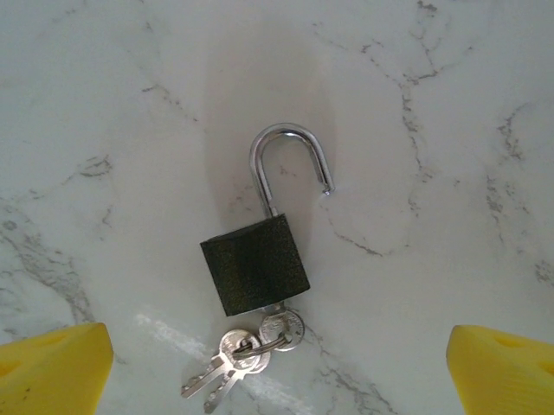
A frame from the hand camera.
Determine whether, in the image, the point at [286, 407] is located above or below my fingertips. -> In the image, the point at [286, 407] is below the fingertips.
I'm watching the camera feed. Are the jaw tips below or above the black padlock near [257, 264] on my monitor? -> The jaw tips appear below the black padlock near [257, 264] in the frame.
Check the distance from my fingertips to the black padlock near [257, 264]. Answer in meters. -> Close to 0.03 meters.
